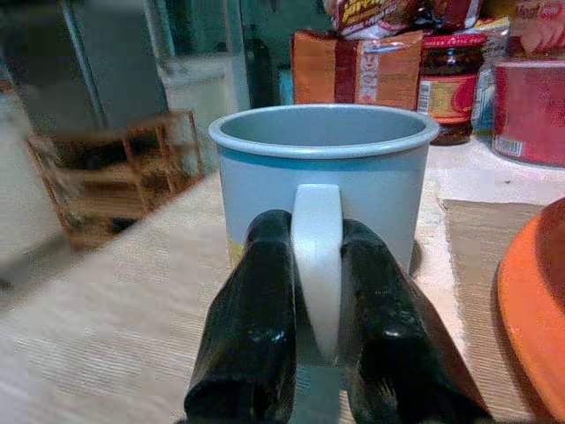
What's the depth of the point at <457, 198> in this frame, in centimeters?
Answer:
I'd estimate 27.8 centimeters.
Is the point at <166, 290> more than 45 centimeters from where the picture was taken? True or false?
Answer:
False.
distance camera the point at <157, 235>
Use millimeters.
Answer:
The point at <157, 235> sits about 263 millimeters away.
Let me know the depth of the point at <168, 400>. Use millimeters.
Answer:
I'd say 136 millimeters.
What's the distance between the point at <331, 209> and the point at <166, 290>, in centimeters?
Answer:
Around 14.4 centimeters, point to point.
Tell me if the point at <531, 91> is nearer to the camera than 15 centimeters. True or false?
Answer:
False.
